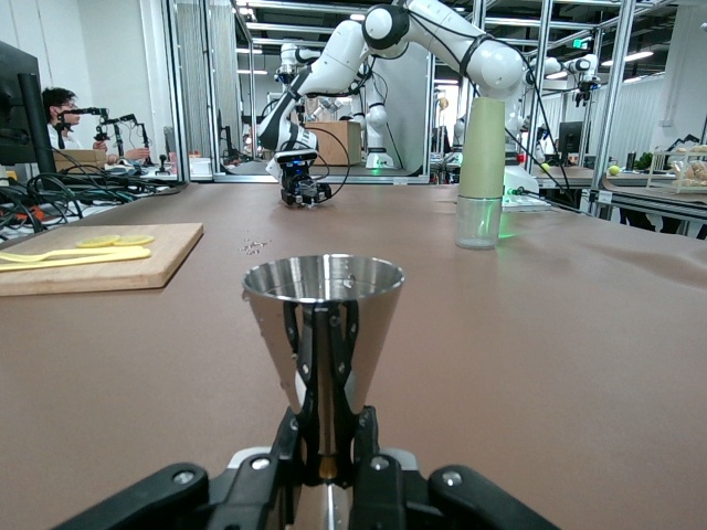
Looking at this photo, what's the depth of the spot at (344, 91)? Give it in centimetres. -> 126.0
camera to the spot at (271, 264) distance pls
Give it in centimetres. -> 15.5
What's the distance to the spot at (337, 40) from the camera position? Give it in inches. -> 46.6
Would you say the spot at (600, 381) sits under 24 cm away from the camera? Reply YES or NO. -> NO.
